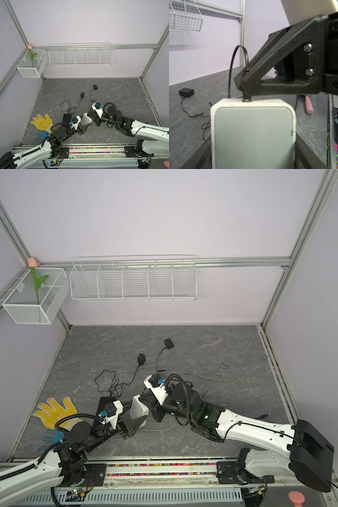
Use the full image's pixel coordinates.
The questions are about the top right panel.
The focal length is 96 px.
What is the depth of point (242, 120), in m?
0.07
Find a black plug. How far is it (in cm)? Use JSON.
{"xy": [246, 97], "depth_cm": 8.3}
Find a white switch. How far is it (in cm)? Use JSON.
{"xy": [253, 132], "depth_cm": 7.4}
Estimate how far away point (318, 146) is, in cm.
27.6
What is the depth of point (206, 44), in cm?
64.3
